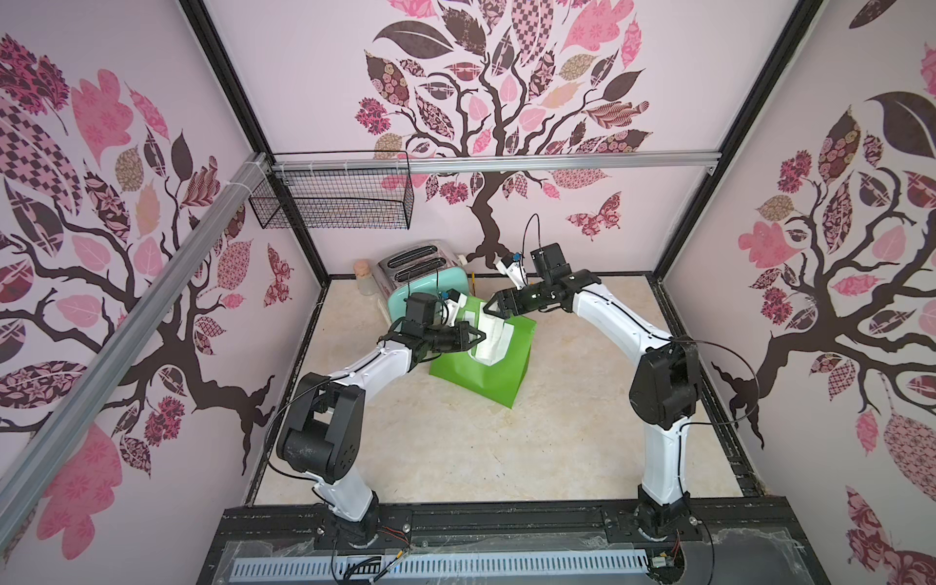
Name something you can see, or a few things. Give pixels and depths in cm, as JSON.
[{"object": "mint green chrome toaster", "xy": [432, 266], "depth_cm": 100.4}, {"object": "small glass jar cork lid", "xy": [363, 268], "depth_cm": 110.5}, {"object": "black wire basket", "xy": [282, 199], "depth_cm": 97.8}]
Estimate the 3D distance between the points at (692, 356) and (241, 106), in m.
1.051
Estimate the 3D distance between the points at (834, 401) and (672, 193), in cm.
67.0
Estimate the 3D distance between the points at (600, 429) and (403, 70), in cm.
96.7
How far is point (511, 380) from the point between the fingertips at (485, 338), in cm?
12.2
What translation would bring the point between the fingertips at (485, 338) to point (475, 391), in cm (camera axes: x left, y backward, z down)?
2.6, -2.3, 13.7
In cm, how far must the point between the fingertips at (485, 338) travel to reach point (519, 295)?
14.7
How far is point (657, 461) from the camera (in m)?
0.611
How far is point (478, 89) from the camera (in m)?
0.823
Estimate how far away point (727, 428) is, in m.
0.946
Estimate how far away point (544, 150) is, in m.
0.945
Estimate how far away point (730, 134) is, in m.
0.894
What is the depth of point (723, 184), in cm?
97.2
